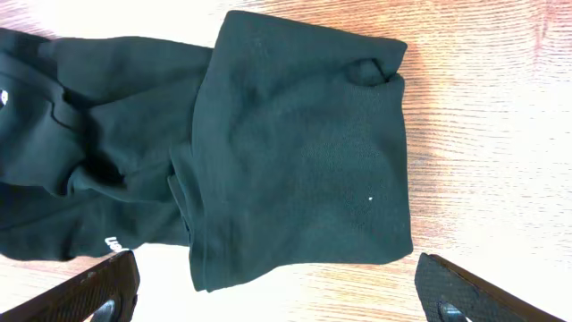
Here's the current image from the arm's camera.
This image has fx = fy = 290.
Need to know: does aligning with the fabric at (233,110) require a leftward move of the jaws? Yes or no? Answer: yes
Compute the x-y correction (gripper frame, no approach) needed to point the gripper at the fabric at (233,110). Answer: Go 3.3 cm left and 2.1 cm up.
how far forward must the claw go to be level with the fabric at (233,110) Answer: Something like 11.7 cm.
